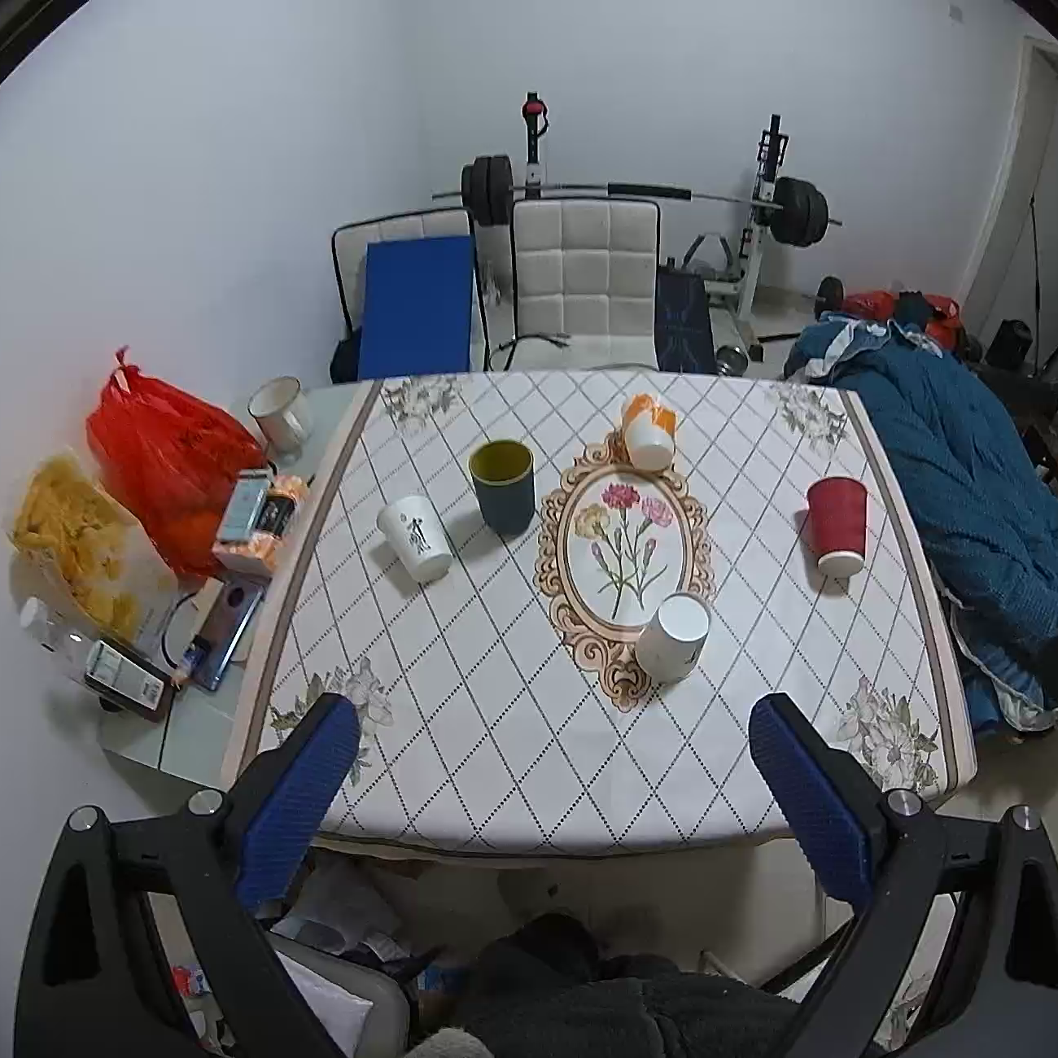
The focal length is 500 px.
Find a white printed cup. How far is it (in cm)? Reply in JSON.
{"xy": [415, 537], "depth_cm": 54.7}
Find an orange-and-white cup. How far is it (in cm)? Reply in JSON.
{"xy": [649, 431], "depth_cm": 62.0}
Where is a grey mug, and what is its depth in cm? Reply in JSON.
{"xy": [281, 411], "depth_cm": 65.1}
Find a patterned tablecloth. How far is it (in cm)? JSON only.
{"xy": [466, 732], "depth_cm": 48.3}
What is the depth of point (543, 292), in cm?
125.8
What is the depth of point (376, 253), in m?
1.11
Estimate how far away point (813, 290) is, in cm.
214.3
